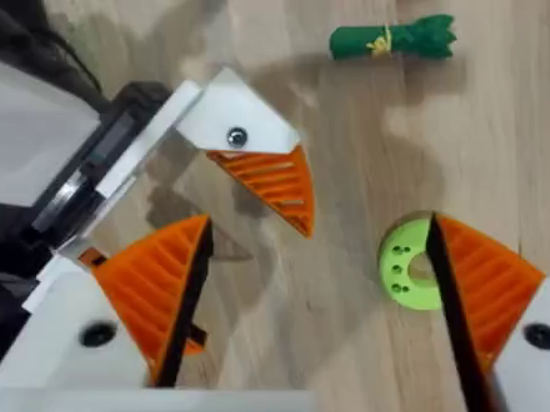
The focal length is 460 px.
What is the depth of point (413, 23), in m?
0.378
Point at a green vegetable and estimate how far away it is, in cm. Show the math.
Position in the image: (394, 38)
Edge pixels: (330, 36), (455, 36)
Span in the image = 455 - 330 = 125 px
Actual span ~ 9.7 cm
Distance = focal length * actual span / span in the image = 460 * 9.7 / 125 = 35.7 cm
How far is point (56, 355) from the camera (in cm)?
11.1
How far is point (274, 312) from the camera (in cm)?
46.7
